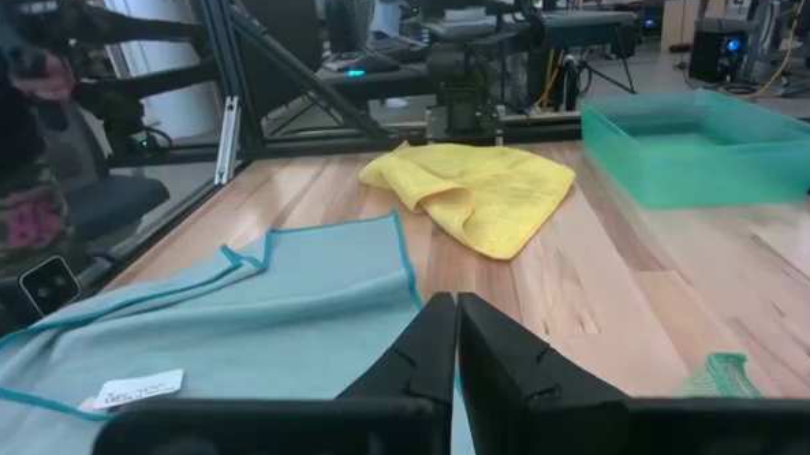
Suppose the image is cut in two down the middle and only the left piece is saved. Is the white tag located at [126, 391] in the saved piece? -> yes
Which way, right or left, should you tell someone standing in front of the camera and facing it to turn so the white tag located at [126, 391] is straight ahead? -> right
Would the part of the light blue towel located at [275, 320] survive a crop that discards the left half of the image? -> no
